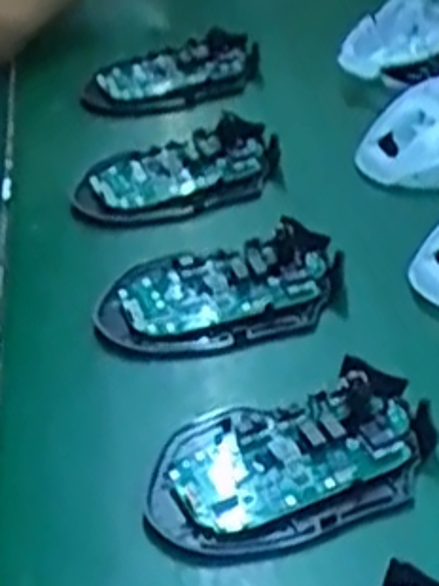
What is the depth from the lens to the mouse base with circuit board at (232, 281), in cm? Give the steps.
Edges: (99, 336), (342, 257)
True span parallel to the image plane ≈ 11.9 cm
Apparent span = √((342 − 99)² + (336 − 257)²) = 256 px
Focal length ≈ 1100 px
Depth = focal length × true span ÷ apparent span = 1100 × 11.9 ÷ 256 = 51.1 cm
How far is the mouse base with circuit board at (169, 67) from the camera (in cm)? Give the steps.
Edges: (84, 107), (259, 48)
True span parallel to the image plane ≈ 11.5 cm
Apparent span = √((259 − 84)² + (107 − 48)²) = 185 px
Depth = focal length × true span ÷ apparent span = 1100 × 11.5 ÷ 185 = 68.4 cm
